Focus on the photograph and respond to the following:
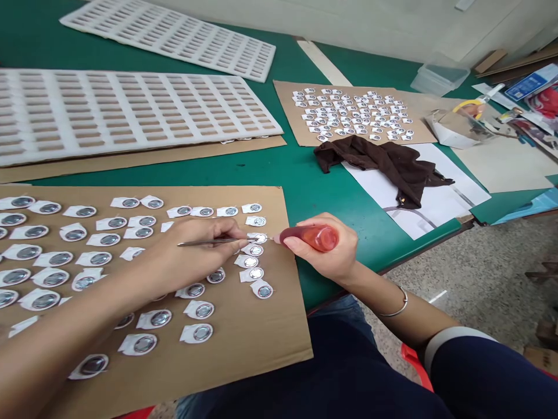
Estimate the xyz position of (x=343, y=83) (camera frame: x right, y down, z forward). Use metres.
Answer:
(0.204, -0.524, 0.534)

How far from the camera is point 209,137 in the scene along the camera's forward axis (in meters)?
0.361

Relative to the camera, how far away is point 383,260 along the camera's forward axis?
29.3cm

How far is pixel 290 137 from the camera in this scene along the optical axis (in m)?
0.411

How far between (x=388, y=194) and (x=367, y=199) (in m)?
0.058

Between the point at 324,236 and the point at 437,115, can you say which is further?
the point at 437,115

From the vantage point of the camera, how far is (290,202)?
12.83 inches

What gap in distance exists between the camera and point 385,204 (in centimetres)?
34.9

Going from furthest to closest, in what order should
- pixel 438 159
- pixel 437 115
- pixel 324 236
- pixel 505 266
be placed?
1. pixel 505 266
2. pixel 437 115
3. pixel 438 159
4. pixel 324 236

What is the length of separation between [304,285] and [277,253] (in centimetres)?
7.1

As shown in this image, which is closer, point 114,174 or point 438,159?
point 114,174

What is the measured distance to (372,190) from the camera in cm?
36.3

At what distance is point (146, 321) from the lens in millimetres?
224

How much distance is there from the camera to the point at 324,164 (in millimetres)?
371

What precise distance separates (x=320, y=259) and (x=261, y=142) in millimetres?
336

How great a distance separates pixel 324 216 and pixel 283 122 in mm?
360

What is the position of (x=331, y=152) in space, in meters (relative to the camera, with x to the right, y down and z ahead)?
(0.117, -0.166, 0.382)

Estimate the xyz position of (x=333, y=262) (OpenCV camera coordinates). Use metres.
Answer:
(0.062, 0.080, 0.199)

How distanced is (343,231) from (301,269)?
4.45 inches

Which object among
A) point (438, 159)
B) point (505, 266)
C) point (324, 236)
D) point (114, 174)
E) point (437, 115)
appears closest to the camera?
point (324, 236)

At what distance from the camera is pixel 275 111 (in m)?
0.445

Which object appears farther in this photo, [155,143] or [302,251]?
[155,143]

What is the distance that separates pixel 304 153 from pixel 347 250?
0.301m
